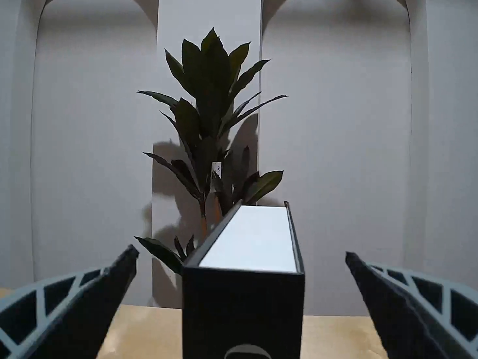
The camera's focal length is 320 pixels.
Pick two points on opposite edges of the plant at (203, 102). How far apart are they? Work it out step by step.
Physical span ~ 69.9 cm
Edges: (169, 53), (266, 194)
Span in pixels = sqrt((266 - 169)**2 + (194 - 53)**2) = 171 px
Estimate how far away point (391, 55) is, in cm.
159.7
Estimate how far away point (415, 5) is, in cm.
149.3
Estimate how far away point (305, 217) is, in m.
1.661
